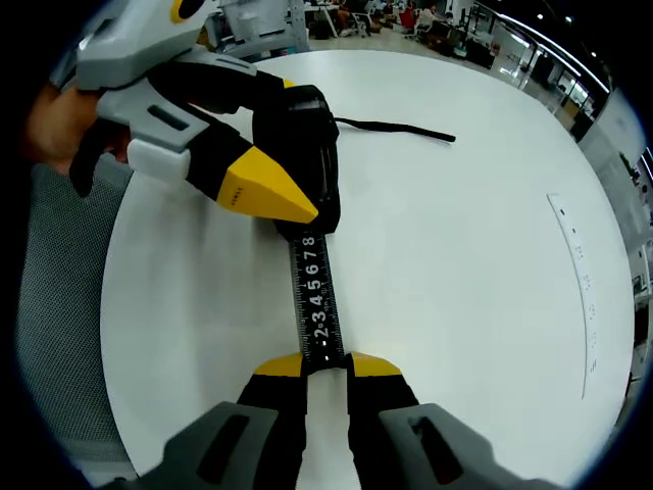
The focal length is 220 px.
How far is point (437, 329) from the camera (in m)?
0.127
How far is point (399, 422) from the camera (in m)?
0.048
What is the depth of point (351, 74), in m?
0.263
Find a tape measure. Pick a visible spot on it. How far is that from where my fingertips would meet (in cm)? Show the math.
Where the fingertips would meet: pixel (333, 350), depth ≈ 12.5 cm
Tape measure: pixel (316, 310), depth ≈ 11.8 cm
Forward = object depth - fingertip depth = 11.8 - 12.5 = -0.7 cm
Right of the fingertips ≈ -1.0 cm
Down from the fingertips ≈ -2.9 cm
Total distance = √(forward² + right² + down²) = √((-0.7)² + (-1.0)² + (-2.9)²) = 3.1 cm
